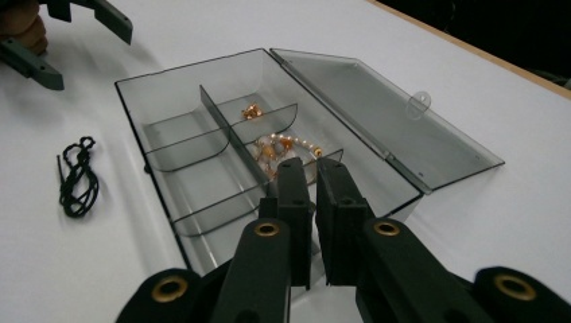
1. The beads seen at column 283, row 144 and the compartment box seen at column 222, row 167: distance? No need to be exact. Don't use digits.
forty-nine millimetres
2. Let me check the distance from the spot at column 89, row 201 to the spot at column 82, row 53. No need to be exact. Don't use digits.
two hundred ten millimetres
3. From this vantage point, how far off is the beads seen at column 283, row 144? No need to be exact. Don't use digits.
two hundred twenty-seven millimetres
4. Distance of the compartment box seen at column 222, row 167 from the lens? No need to be exact. Don't use digits.
two hundred sixteen millimetres
5. Which is at less depth: the spot at column 554, row 164 or the spot at column 415, row 216?
the spot at column 415, row 216
6. Please determine whether the spot at column 50, row 185 is closer to the camera than the spot at column 82, row 53. Answer yes or no.
yes
